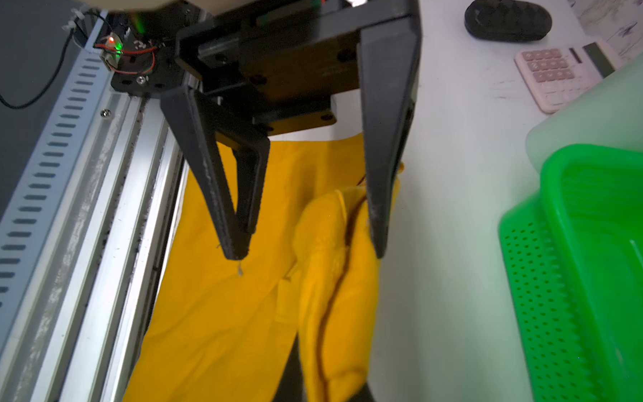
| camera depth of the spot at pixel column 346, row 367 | 2.8 in |
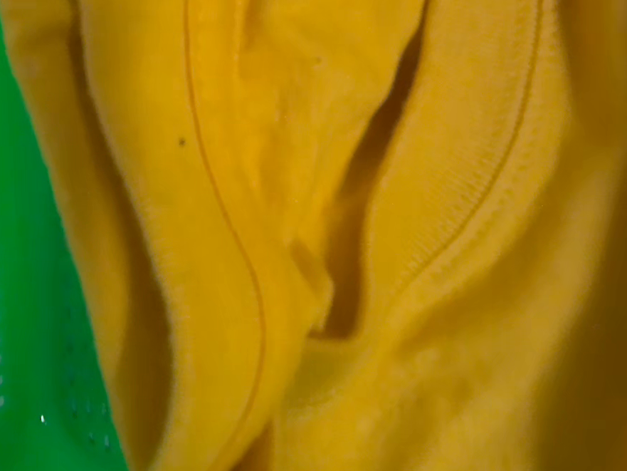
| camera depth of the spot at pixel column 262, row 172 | 2.9 in |
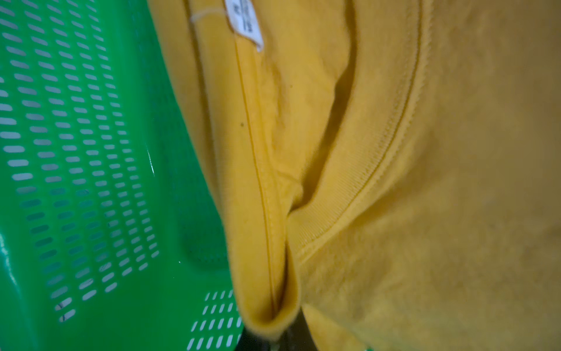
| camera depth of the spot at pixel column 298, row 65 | 3.2 in |
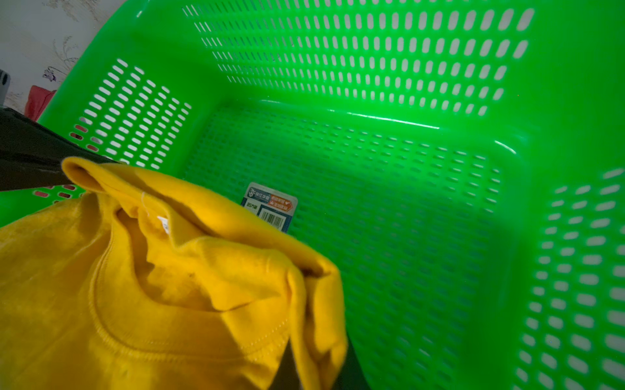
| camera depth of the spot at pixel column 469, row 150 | 6.4 in |
